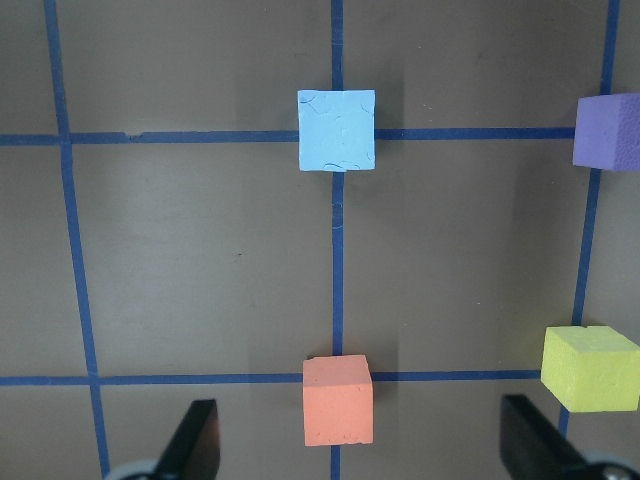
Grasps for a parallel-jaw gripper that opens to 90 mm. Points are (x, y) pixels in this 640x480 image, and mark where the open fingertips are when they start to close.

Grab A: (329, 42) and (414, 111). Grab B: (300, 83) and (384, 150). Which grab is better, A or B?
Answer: B

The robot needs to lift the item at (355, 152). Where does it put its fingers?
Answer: [[288, 131], [382, 131]]

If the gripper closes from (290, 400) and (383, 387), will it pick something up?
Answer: Yes

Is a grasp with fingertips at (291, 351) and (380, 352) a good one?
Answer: No

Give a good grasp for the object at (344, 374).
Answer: [[293, 397], [380, 395]]

